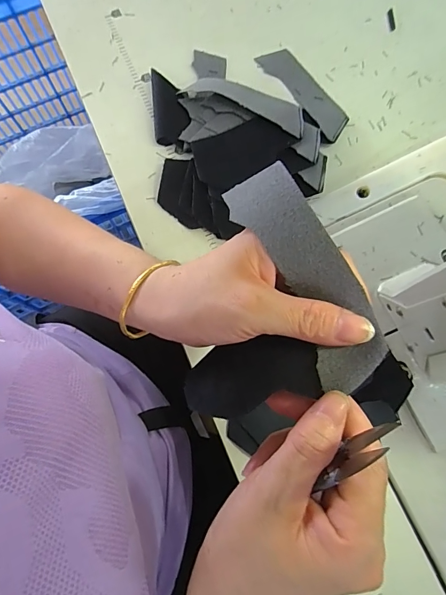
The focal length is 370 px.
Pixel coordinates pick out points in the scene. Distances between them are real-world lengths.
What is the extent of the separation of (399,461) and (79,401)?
0.855 feet

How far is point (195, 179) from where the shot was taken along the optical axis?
36.1 cm

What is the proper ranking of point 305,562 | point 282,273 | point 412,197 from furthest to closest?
point 412,197
point 282,273
point 305,562

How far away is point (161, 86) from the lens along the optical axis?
38.9cm

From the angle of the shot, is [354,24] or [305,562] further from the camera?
[354,24]

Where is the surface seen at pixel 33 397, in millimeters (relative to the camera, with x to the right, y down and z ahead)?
(-88, 47, 174)

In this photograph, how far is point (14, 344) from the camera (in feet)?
0.607

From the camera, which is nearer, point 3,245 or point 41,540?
point 41,540

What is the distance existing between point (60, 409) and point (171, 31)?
0.431 m

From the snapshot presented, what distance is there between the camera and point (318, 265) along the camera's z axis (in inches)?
7.51

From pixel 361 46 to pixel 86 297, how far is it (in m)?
0.406

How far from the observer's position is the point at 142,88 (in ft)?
1.350

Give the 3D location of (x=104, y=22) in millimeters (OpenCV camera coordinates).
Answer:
(-134, -310, 424)

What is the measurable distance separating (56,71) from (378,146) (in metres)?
0.727

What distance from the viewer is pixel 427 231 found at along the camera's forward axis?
1.097 feet

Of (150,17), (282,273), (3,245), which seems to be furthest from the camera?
(150,17)

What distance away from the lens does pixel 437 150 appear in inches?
14.16

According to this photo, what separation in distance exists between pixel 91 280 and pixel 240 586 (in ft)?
0.611

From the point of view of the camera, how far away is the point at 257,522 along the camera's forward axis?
0.541ft

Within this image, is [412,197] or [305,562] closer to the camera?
[305,562]

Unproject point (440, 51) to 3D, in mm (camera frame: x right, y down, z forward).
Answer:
(242, -273, 419)

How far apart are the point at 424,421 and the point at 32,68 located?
0.919 m

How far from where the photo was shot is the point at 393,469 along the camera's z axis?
0.307 metres
